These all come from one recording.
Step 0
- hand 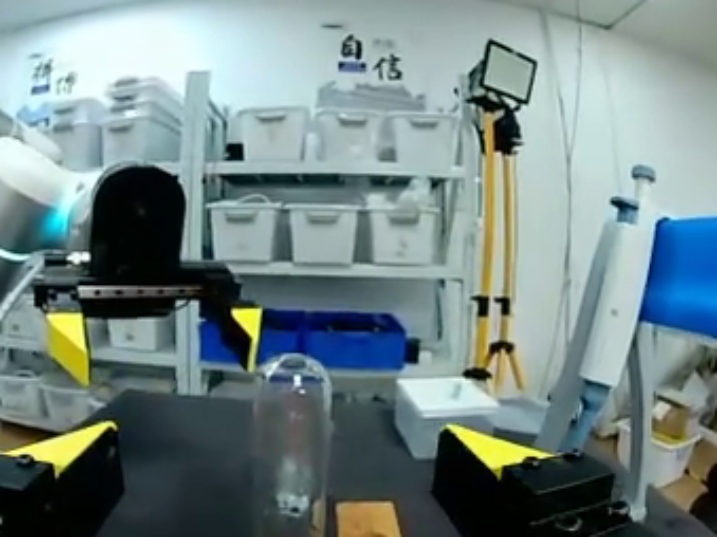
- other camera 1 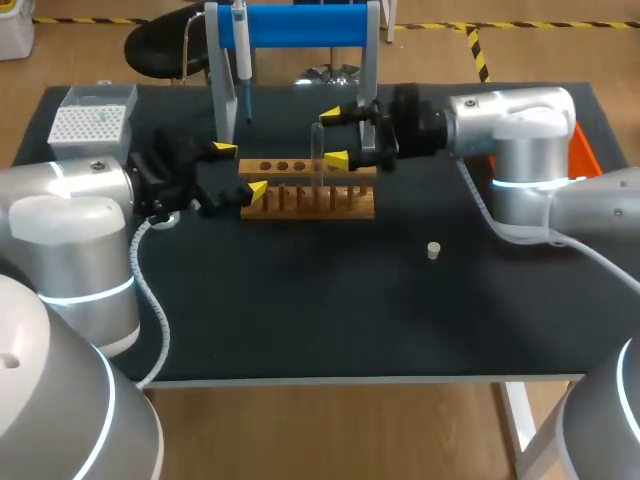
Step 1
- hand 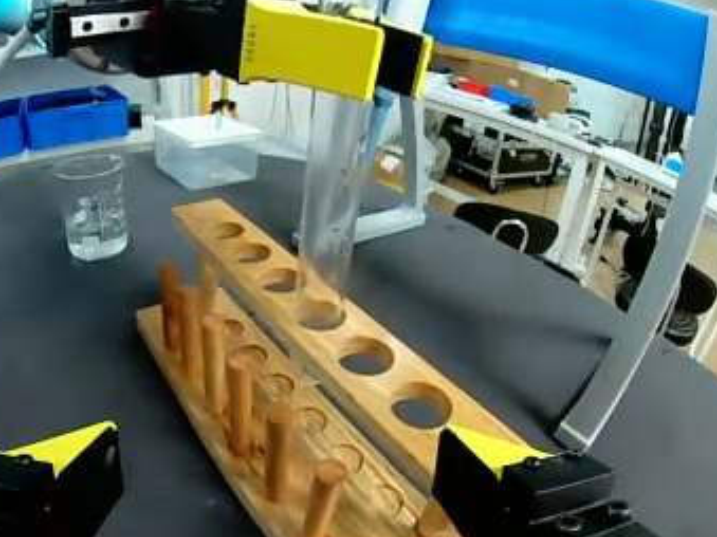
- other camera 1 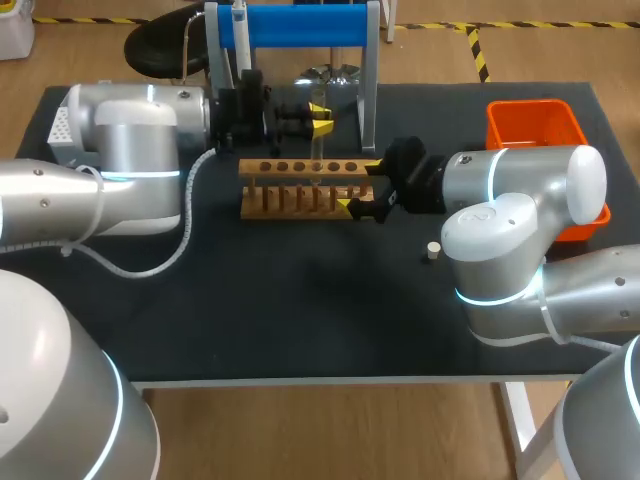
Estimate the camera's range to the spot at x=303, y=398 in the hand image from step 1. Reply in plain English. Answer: I'd say 0.24 metres.
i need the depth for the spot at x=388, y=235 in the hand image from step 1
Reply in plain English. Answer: Roughly 0.47 metres.
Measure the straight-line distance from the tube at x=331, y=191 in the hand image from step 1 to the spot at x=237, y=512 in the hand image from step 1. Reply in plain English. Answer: Roughly 0.15 metres.
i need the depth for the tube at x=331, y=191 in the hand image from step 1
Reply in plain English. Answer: 0.15 metres, roughly.
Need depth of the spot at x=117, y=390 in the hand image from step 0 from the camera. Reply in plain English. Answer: I'd say 1.80 metres.
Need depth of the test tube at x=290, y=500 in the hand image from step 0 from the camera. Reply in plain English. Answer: Roughly 0.11 metres from the viewpoint.
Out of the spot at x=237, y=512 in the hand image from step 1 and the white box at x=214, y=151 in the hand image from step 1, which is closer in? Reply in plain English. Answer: The spot at x=237, y=512 in the hand image from step 1 is closer.
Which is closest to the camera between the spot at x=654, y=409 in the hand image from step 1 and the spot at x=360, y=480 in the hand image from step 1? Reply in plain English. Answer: The spot at x=360, y=480 in the hand image from step 1 is closest.
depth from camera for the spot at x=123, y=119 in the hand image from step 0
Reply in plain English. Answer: I'd estimate 1.71 metres.
